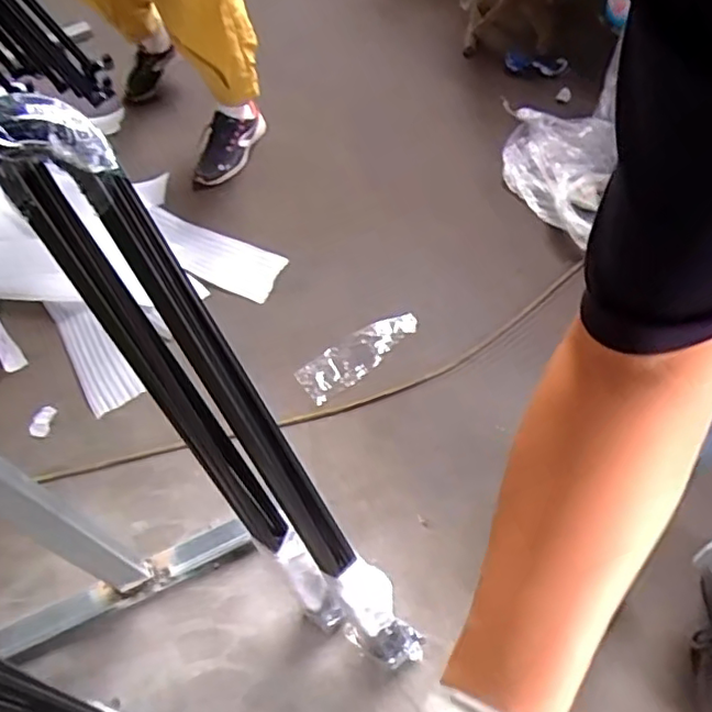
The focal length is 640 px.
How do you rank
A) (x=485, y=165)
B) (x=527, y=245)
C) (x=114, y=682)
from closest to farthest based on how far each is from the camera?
(x=114, y=682)
(x=527, y=245)
(x=485, y=165)

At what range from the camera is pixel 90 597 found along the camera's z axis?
1.022m

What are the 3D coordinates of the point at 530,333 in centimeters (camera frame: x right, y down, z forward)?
(34.5, -4.5, 127.0)

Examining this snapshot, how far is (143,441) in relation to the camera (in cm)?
119.9

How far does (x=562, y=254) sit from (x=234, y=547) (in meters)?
0.920

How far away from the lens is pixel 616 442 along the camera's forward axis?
28.2cm

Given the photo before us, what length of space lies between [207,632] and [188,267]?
800 millimetres

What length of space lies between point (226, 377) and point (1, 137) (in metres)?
0.293

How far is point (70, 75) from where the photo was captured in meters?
0.689

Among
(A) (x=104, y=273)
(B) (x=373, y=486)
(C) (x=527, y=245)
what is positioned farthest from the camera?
(C) (x=527, y=245)

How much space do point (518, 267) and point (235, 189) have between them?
74.6 centimetres

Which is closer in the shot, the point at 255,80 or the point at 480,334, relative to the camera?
the point at 480,334

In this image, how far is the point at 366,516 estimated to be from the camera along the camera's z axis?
1.105 metres

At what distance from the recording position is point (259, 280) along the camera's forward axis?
143.9cm

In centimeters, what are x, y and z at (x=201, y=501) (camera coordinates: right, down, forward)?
(-27.1, 25.5, 112.6)

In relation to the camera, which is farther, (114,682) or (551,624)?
(114,682)

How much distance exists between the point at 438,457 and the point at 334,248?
655 mm

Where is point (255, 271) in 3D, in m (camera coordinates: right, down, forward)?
(-0.230, -0.192, 1.466)

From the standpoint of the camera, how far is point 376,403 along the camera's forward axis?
1223 millimetres

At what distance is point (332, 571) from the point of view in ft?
2.524

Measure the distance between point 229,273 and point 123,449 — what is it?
1.564 feet

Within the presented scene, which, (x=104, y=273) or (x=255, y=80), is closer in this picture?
(x=104, y=273)

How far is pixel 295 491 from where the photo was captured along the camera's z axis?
723 mm
